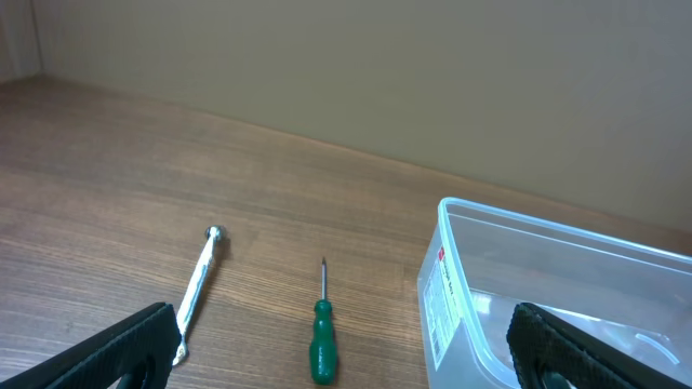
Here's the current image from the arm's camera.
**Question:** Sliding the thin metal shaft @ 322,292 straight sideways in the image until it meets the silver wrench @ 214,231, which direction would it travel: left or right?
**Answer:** left

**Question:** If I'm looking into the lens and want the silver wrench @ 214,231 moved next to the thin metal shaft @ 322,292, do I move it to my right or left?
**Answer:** left

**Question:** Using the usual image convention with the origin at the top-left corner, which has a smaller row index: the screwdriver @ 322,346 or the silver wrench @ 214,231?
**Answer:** the silver wrench

